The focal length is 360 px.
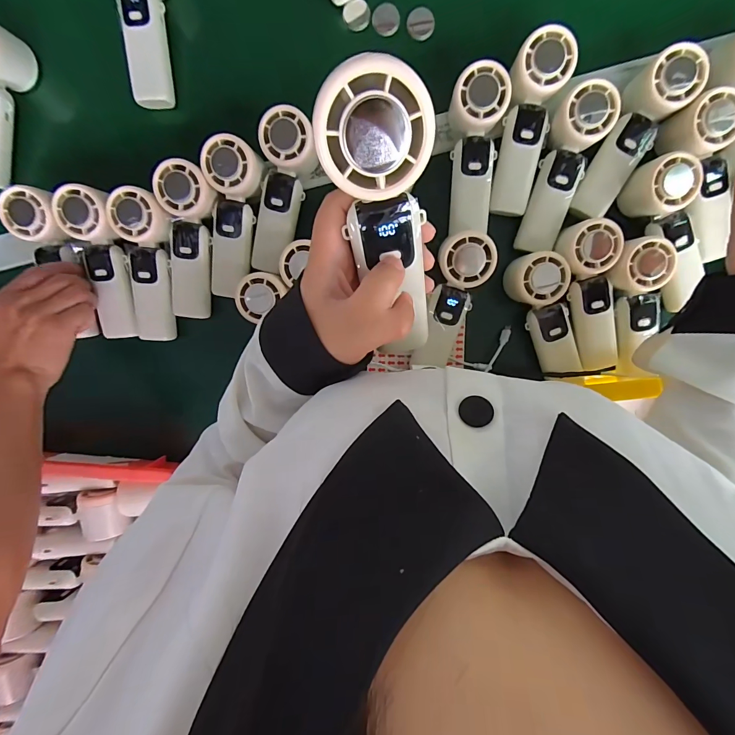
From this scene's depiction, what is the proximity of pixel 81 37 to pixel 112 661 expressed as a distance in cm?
65.3

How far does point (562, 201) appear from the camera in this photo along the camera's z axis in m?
0.396

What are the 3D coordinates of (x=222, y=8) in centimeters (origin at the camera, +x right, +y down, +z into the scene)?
(-21.2, -52.7, 55.1)

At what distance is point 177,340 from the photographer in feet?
1.516

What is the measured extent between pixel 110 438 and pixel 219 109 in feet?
1.666

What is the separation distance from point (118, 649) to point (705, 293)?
443mm

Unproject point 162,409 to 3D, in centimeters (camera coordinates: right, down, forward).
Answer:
(-27.3, 5.6, 49.2)

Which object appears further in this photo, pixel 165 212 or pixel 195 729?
pixel 165 212

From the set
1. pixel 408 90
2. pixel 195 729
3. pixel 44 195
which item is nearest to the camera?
pixel 195 729

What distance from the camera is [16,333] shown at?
0.367 meters

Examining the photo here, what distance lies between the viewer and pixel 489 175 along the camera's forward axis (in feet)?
1.323

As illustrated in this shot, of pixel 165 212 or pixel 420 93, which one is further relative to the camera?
pixel 165 212

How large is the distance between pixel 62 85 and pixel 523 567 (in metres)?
0.685

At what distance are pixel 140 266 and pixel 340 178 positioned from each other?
348mm

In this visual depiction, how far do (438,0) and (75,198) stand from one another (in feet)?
1.512

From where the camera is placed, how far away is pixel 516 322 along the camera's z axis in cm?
44.0

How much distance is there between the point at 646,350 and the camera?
13.21 inches

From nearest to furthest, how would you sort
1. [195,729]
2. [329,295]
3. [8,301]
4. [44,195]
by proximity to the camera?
[195,729] → [329,295] → [8,301] → [44,195]

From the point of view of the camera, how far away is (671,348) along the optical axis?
0.998 feet

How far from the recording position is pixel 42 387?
379 millimetres

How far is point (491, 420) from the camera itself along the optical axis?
0.200 m

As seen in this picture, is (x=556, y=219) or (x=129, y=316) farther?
(x=129, y=316)

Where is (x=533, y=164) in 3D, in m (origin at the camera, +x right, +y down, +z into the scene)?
(0.182, -0.221, 0.397)
